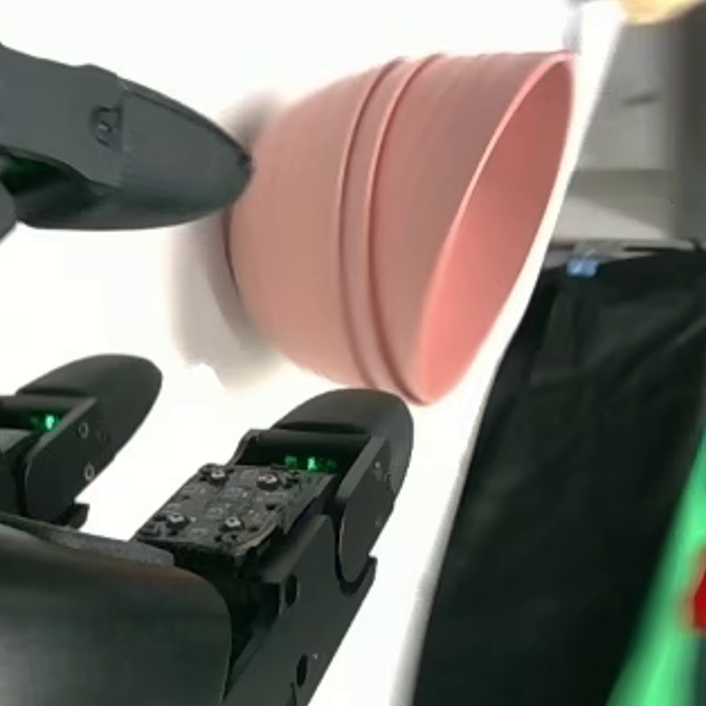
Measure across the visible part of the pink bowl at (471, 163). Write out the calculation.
Actual span ≈ 11.2 cm
Opposite edges: (422, 400), (491, 57)
Span in the image = sqrt((491 - 422)^2 + (400 - 57)^2) = 350 px
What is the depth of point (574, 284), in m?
1.082
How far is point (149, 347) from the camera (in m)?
0.292
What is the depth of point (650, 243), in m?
1.097
